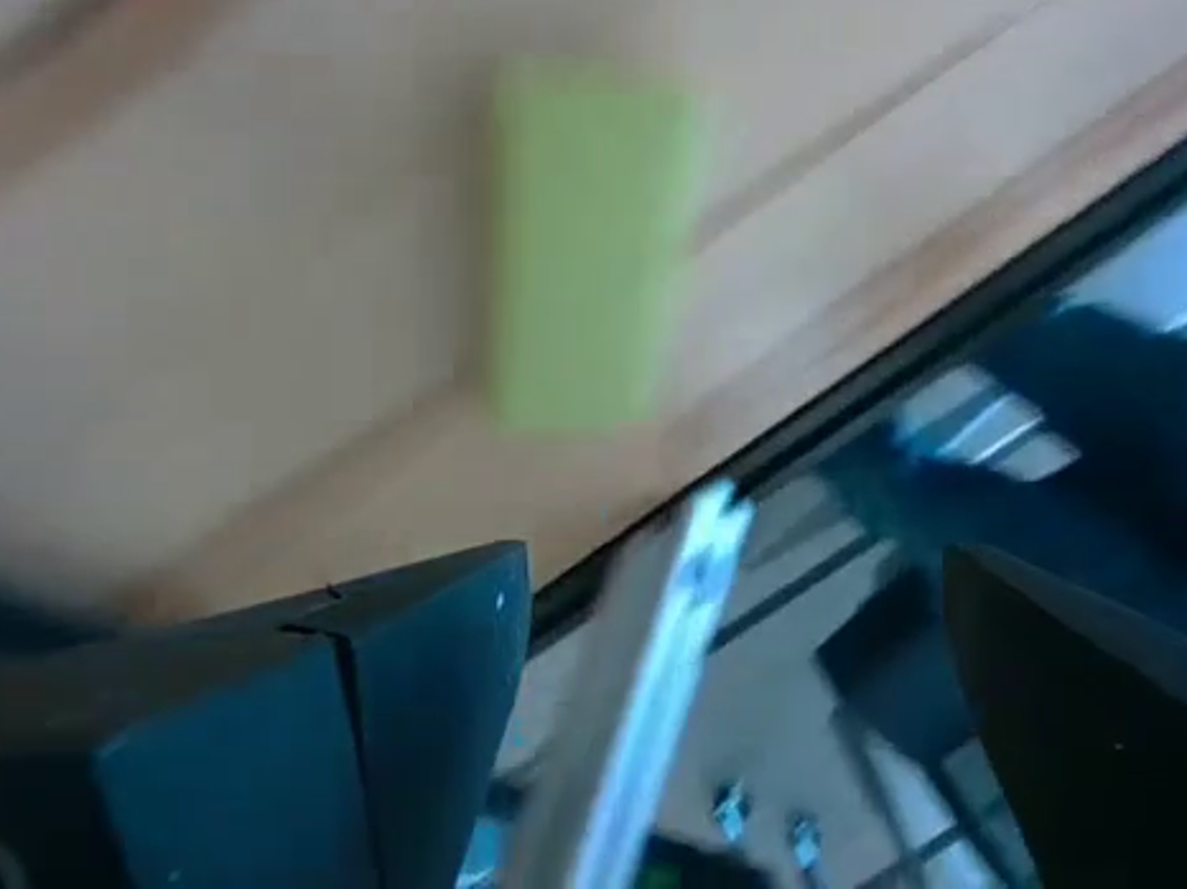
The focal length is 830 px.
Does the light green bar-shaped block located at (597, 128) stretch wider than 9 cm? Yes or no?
no
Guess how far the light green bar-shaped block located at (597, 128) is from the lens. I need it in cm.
13.7 cm
